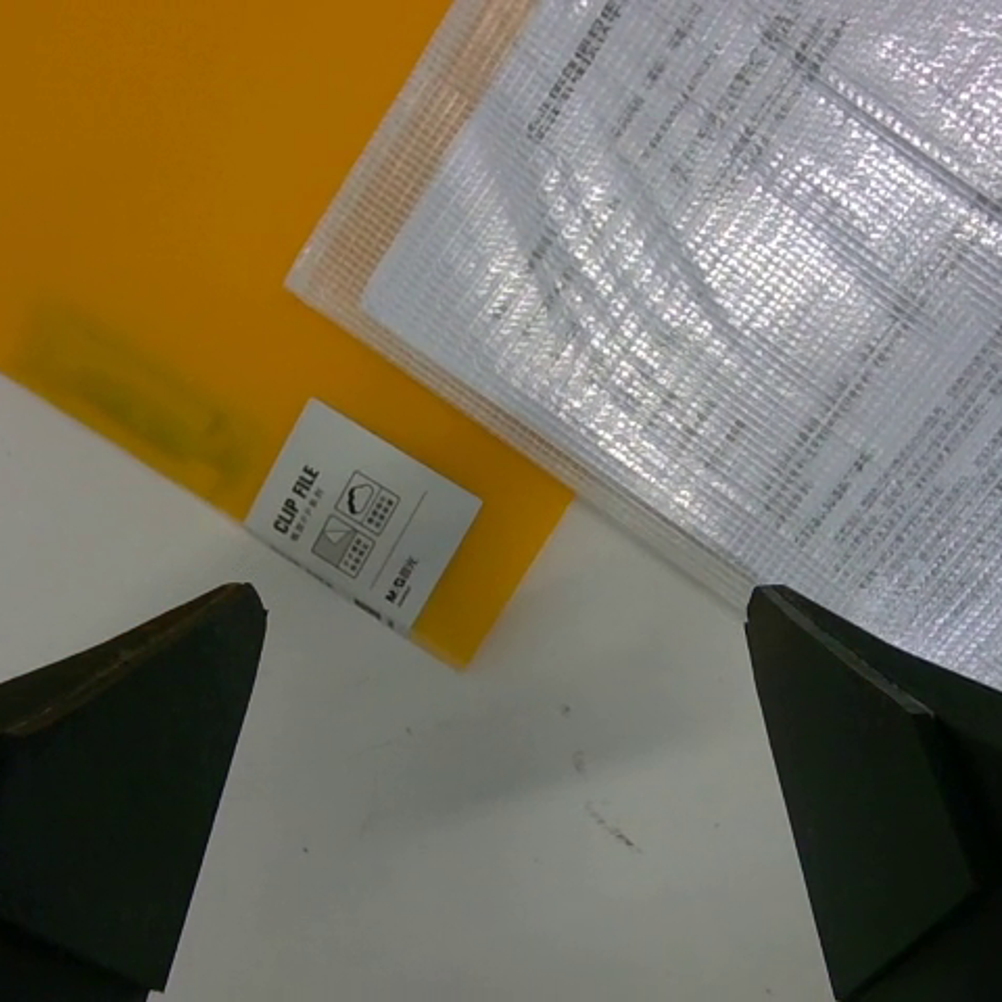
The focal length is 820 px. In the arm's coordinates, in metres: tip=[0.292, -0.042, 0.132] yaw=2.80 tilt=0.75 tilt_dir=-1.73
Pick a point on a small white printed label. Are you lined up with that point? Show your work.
Small white printed label: at (349, 506)
Going straight down, the gripper lands at: (584, 501)
Gap right in the image: about -0.081 m
Gap up in the image: about -0.002 m
Image right, in the arm's axes = (cos(yaw), sin(yaw)) = (cos(2.80), sin(2.80)) = (-0.942, 0.335)
Image up, in the arm's axes = (-sin(yaw), cos(yaw)) = (-0.335, -0.942)
Move = gap right * image right + gap up * image up = -0.081 * (-0.942, 0.335) + (-0.002) * (-0.335, -0.942) = (0.077, -0.025) m
New position = tip + move = (0.292, -0.042) + (0.077, -0.025) = (0.369, -0.067) m
Length of the move = sqrt(0.077^2 + (-0.025)^2) = 0.081 m
Lined up (within 0.02 m)? 0.081 >= 0.02, so no
